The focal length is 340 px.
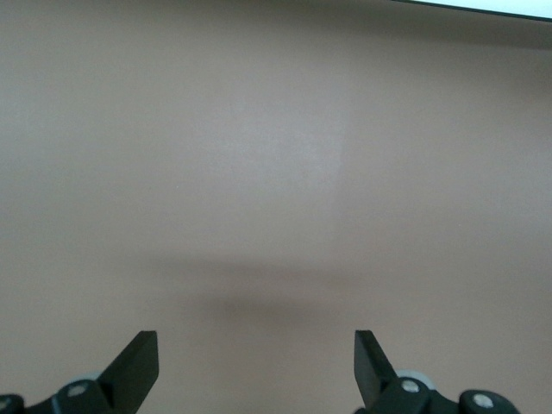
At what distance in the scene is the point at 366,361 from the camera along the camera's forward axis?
4.99 inches

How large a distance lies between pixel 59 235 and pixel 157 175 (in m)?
0.198

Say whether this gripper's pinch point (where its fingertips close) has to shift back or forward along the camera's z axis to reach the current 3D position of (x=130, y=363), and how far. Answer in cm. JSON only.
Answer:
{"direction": "back", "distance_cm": 4.1}

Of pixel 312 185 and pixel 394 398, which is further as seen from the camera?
pixel 312 185

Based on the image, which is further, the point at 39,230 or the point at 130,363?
the point at 39,230

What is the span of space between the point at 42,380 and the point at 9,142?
414 millimetres

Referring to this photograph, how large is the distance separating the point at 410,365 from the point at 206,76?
2.005 feet

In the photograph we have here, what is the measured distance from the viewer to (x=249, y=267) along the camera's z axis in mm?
574

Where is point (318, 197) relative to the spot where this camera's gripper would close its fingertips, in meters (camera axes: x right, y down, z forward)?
(0.078, -0.085, 0.405)

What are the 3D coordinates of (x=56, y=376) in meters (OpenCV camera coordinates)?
(-0.389, 0.290, 0.580)

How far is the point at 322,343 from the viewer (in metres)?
0.584

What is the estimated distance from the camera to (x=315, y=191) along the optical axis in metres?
0.568

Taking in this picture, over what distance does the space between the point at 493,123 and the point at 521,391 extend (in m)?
0.477

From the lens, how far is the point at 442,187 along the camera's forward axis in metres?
0.571

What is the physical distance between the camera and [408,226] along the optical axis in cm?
57.4

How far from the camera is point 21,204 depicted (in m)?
0.562

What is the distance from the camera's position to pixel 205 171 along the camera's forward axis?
1.848ft

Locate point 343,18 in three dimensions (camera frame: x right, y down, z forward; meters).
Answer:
(0.108, -0.319, 0.551)

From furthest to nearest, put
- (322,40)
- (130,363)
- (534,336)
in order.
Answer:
(534,336) > (322,40) > (130,363)

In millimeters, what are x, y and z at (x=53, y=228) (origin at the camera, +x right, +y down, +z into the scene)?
(-385, 30, 565)

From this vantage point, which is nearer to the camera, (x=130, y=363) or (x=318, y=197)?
(x=130, y=363)

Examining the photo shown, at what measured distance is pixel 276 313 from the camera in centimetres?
58.0

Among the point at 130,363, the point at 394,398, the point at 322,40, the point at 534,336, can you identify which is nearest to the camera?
the point at 394,398

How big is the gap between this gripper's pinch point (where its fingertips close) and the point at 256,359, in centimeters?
46.5

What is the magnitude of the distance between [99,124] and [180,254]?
256 millimetres

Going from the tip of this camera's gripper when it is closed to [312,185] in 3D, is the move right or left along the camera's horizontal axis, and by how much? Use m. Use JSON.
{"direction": "right", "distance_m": 0.068}

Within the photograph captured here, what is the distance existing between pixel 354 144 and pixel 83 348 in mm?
588
